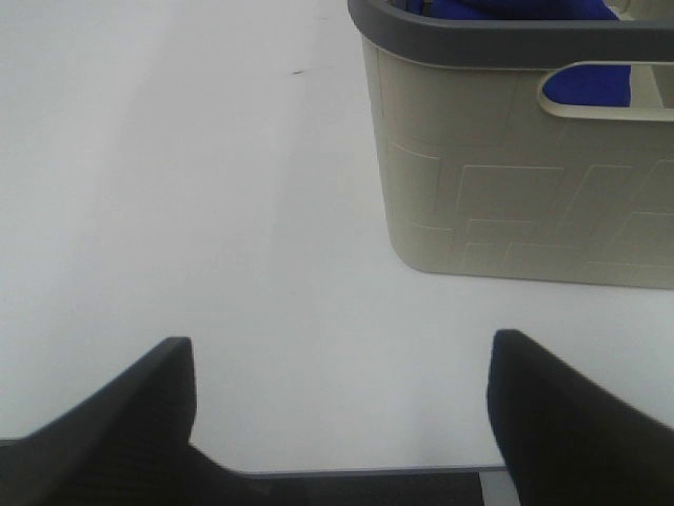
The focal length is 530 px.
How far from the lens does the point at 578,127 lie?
235mm

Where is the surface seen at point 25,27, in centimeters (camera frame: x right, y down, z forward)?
(-33.7, -22.4, 57.6)

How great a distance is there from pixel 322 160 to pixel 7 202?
264 mm

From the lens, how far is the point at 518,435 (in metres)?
0.104

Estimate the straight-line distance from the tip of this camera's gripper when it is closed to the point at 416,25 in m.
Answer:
0.141

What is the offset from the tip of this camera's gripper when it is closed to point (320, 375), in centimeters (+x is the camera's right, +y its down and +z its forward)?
(-1.1, 6.1, 22.6)

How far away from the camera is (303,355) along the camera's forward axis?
1.163 ft

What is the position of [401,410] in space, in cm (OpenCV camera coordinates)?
(4.0, 11.0, 33.2)

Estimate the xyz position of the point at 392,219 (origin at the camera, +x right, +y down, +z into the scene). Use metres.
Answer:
(0.036, -0.010, 0.347)

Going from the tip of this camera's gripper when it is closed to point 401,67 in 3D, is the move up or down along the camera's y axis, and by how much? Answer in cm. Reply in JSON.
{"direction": "up", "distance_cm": 10.2}

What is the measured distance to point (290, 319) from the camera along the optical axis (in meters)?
0.370

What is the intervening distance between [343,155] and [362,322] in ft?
0.508

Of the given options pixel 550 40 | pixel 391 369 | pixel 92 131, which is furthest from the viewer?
pixel 92 131

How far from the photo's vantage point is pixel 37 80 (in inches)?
20.72

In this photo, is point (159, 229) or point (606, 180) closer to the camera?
point (606, 180)

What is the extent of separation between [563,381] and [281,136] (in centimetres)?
40.1

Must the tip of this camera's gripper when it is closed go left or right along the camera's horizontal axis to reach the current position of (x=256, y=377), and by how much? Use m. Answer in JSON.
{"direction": "left", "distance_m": 0.053}

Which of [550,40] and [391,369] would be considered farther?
[391,369]

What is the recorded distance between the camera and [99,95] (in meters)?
0.510

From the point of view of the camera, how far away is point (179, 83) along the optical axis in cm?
51.3

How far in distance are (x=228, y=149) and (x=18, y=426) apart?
25.6 cm

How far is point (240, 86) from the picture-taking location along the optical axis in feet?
1.658

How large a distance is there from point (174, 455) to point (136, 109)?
45.0cm

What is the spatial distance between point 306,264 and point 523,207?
16.5 centimetres

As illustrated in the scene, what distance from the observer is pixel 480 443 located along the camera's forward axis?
1.044 feet

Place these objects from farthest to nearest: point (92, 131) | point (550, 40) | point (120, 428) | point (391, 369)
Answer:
point (92, 131) > point (391, 369) > point (550, 40) > point (120, 428)

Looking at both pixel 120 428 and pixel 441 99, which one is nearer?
pixel 120 428
